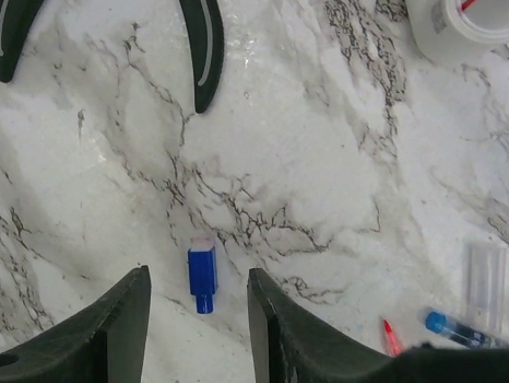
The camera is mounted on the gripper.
the blue cap at pixel (435, 322) ahead of fingertips along the tool axis: 14 millimetres
the blue cap at pixel (435, 322) horizontal offset from tool tip: 113 millimetres to the right
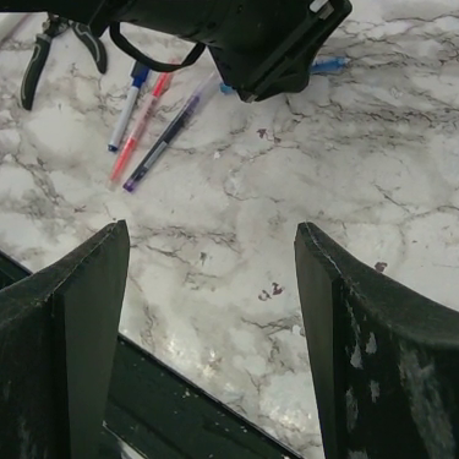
the red pen ahead of fingertips along the tool axis: 277 millimetres
the pliers horizontal offset from tool tip: 138 millimetres to the left
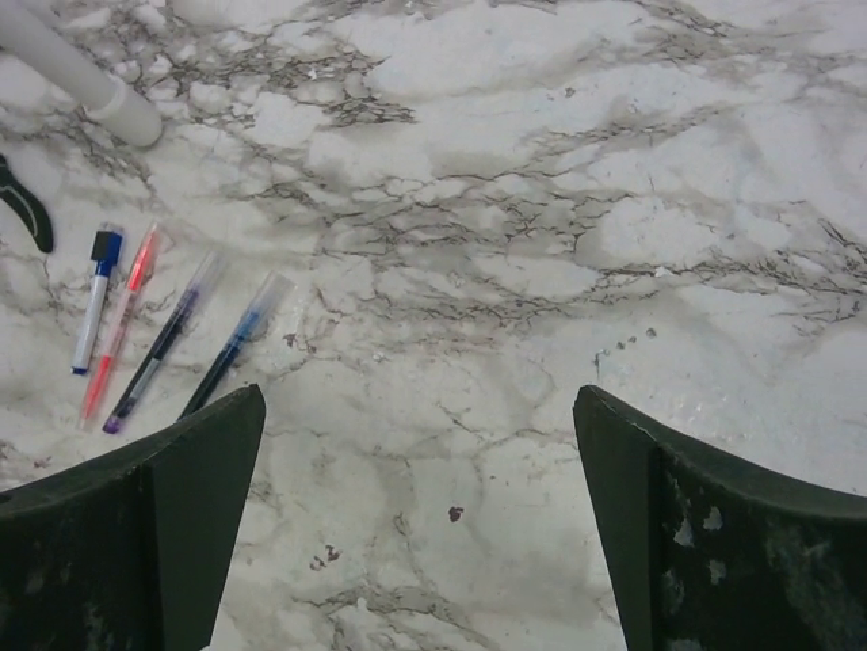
the red pen at pixel (145, 257) ahead of fingertips along the tool axis: 201 millimetres
the white pipe at pixel (113, 105) horizontal offset from tool tip: 210 millimetres to the left
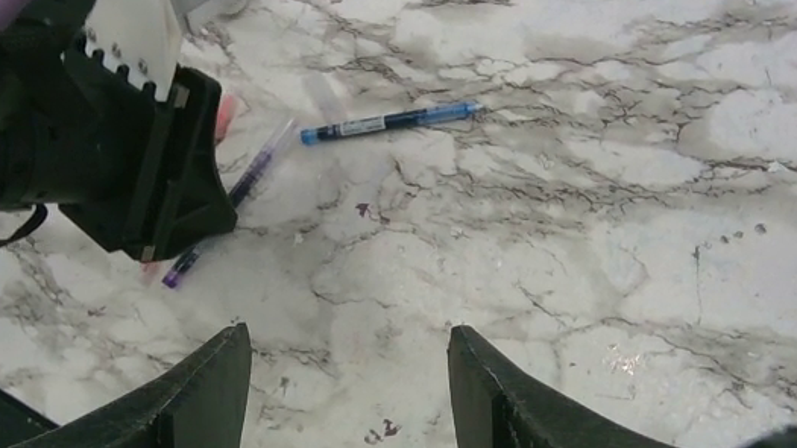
the blue pen at pixel (459, 111) ahead of fingertips along the tool axis: 238 millimetres
the blue pen at pixel (459, 111) horizontal offset from tool tip: 64 millimetres to the right
